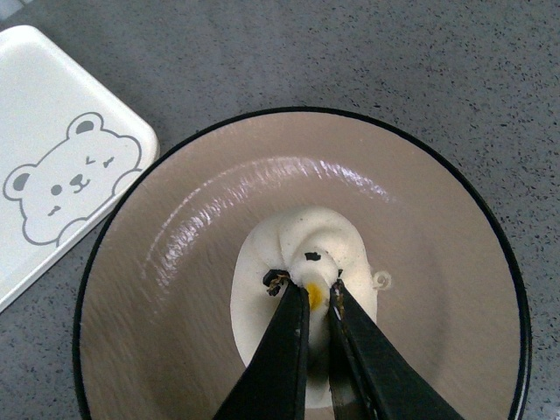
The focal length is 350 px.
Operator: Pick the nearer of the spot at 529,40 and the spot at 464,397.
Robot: spot at 464,397
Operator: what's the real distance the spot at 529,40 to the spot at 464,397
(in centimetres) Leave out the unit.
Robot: 27.1
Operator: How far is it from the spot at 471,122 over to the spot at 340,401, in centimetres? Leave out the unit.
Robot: 23.5
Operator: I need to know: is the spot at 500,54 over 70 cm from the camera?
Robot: no
